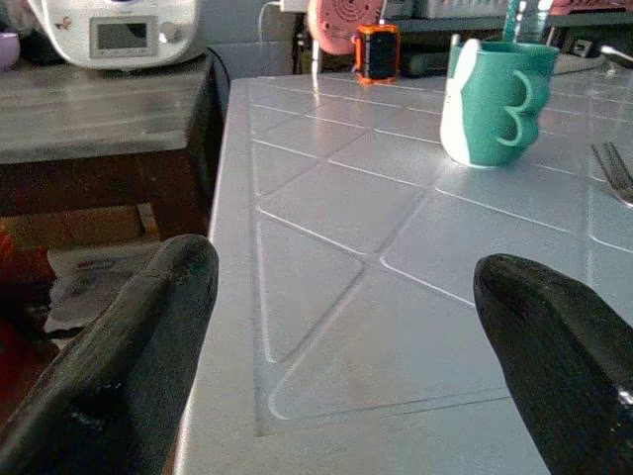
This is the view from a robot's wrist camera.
Query: Give me the range from the camera to point (188,419). (Unit: meters) No need to be exact.
Result: 0.14 metres
Query: what depth is point (357,297) at
(Unit: meters) No need to be exact.
Result: 0.20 metres
Query: Camera distance of point (188,228)? (Unit: meters) No need to be exact.
Result: 0.52 metres
Query: In this image, which is closer: point (221,330) or point (179,373)?
Result: point (179,373)
